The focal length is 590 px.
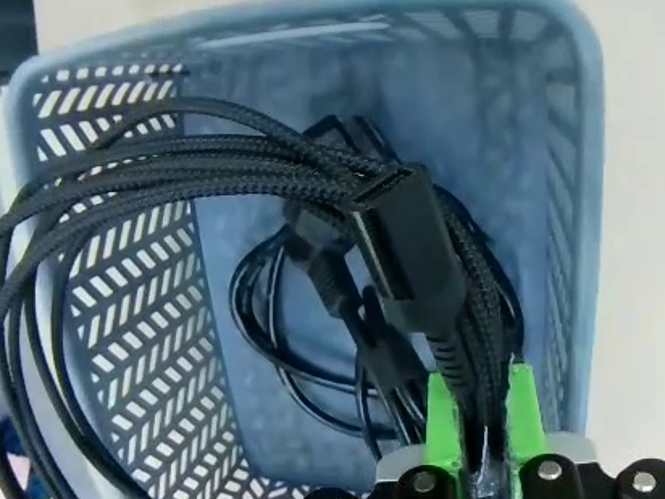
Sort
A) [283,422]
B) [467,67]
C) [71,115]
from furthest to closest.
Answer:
[283,422] > [467,67] > [71,115]

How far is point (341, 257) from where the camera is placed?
0.245 m

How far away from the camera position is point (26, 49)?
485mm

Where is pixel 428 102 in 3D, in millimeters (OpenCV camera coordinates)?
(47, -74, 284)

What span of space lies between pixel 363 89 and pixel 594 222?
0.532 feet

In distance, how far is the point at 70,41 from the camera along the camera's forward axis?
341 millimetres

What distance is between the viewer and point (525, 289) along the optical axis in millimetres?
298

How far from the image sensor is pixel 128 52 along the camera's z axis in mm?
212

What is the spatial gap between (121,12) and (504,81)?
22.9cm

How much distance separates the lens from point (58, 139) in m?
0.243

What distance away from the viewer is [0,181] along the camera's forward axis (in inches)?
64.86

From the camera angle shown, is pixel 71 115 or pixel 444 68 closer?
pixel 71 115

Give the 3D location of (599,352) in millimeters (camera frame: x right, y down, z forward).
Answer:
(149, 58, 301)

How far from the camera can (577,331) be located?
17.5 cm

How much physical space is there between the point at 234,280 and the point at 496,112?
16.8cm

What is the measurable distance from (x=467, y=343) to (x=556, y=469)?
0.129ft

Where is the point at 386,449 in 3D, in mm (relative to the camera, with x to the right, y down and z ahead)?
(33, 126, 354)

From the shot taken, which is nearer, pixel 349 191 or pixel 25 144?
pixel 349 191

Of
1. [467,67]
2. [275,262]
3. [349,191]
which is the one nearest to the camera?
[349,191]

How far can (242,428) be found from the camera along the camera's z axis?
0.393 metres

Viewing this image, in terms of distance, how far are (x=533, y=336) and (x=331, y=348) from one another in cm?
11.9

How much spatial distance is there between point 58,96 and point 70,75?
0.012 metres
